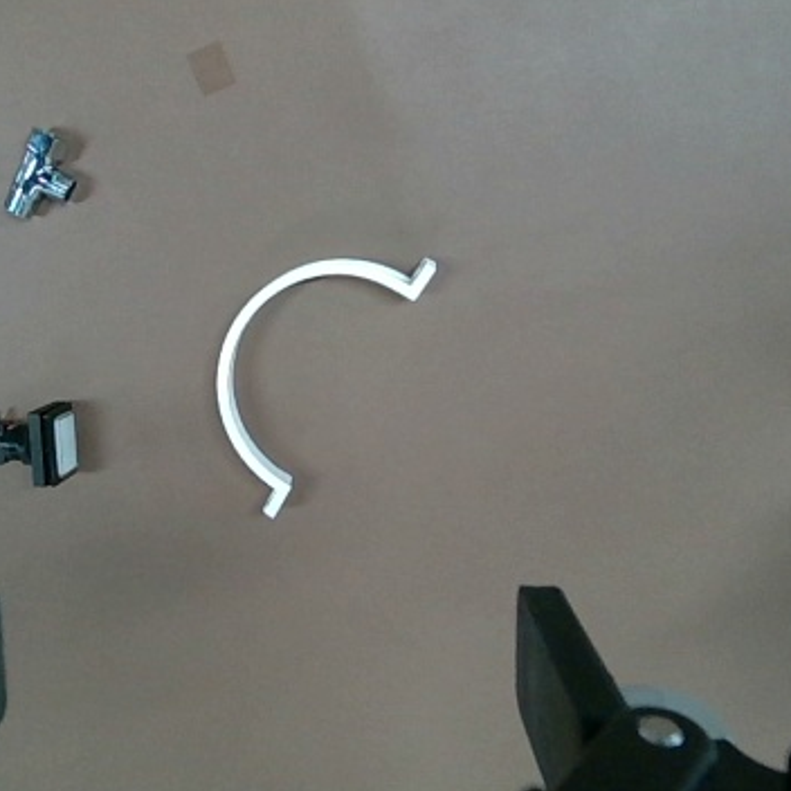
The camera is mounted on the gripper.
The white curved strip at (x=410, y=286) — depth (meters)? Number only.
0.559
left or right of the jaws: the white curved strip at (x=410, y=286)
right
